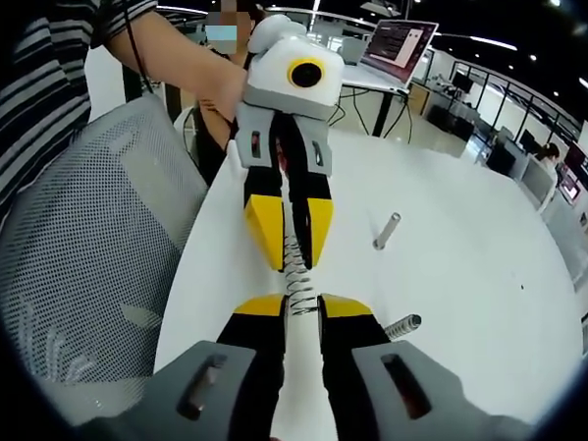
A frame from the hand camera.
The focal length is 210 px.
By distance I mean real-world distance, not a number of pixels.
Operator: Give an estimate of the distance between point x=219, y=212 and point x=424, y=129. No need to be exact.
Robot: About 164 in apart.
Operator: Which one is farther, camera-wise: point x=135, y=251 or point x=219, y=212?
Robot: Point x=219, y=212 is deeper.
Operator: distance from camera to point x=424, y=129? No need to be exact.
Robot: Roughly 121 in.
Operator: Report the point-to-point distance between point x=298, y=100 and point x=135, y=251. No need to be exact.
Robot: The distance is about 9 in.
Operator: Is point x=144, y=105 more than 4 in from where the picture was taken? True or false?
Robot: true
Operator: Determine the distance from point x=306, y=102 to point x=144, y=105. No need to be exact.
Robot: They're about 8 in apart.
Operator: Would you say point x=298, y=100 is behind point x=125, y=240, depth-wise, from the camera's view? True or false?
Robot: false
